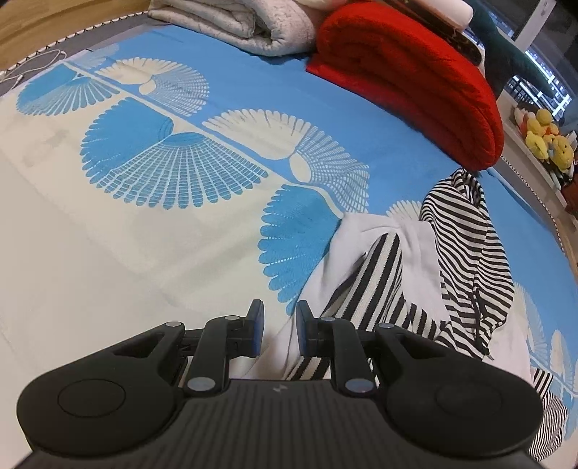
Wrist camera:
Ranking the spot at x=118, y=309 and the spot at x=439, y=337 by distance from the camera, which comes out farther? spot at x=439, y=337
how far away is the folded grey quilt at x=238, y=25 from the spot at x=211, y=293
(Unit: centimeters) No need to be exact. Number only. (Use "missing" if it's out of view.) 66
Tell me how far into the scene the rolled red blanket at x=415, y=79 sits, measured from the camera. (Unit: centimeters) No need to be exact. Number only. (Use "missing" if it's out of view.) 49
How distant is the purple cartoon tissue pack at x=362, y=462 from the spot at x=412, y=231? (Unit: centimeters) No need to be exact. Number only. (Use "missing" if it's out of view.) missing
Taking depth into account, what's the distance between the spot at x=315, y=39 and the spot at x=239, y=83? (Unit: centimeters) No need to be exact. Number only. 29
